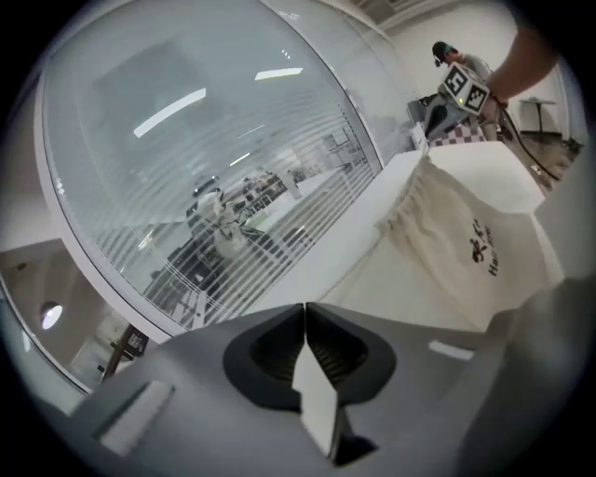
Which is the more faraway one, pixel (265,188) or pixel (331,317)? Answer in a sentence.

Seen from the camera, of pixel (265,188) and pixel (331,317) the further one is pixel (265,188).

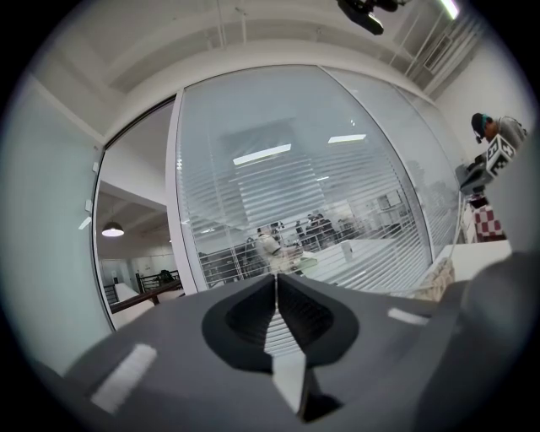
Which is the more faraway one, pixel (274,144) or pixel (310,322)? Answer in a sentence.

Seen from the camera, of pixel (274,144) and pixel (310,322) the further one is pixel (274,144).

